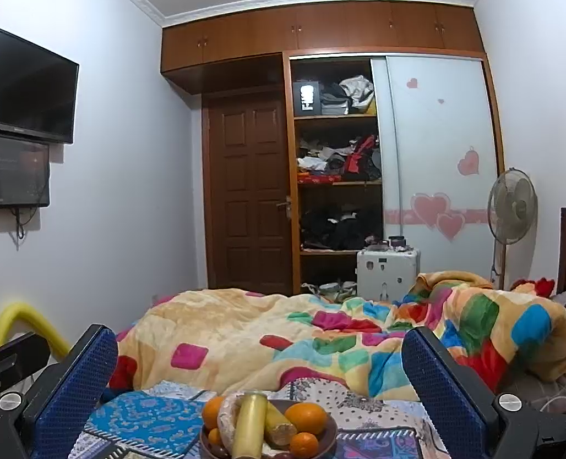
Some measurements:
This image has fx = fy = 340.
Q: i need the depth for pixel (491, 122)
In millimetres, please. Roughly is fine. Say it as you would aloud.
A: two thousand thirty-three millimetres
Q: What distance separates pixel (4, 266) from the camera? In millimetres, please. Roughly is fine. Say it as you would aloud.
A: one thousand fifty-three millimetres
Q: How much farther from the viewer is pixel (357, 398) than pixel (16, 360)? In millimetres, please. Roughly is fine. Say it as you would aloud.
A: four hundred forty-one millimetres
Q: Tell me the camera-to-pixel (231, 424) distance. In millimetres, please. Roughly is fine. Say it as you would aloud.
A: three hundred eighty-four millimetres
